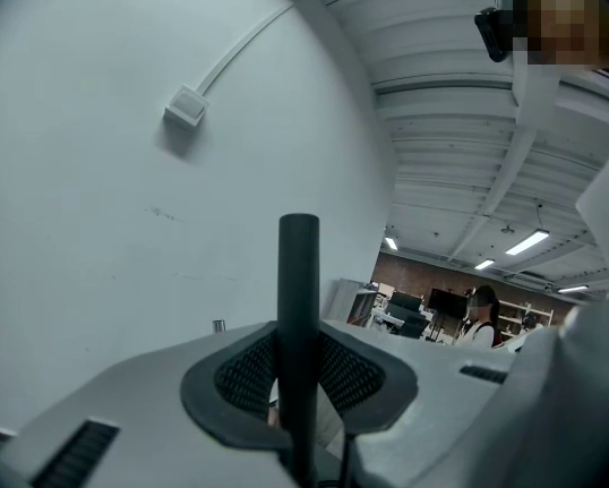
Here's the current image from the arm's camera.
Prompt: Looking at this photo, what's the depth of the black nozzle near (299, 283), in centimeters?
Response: 9.7 centimeters

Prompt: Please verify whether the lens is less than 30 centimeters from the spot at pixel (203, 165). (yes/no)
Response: no

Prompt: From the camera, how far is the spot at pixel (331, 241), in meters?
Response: 1.011 meters

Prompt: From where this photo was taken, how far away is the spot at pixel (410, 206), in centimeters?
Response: 308.5 centimeters

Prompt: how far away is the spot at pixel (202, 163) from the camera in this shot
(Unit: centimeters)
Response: 40.0 centimeters

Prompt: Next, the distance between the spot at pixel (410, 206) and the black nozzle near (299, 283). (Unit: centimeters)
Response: 374.2 centimeters

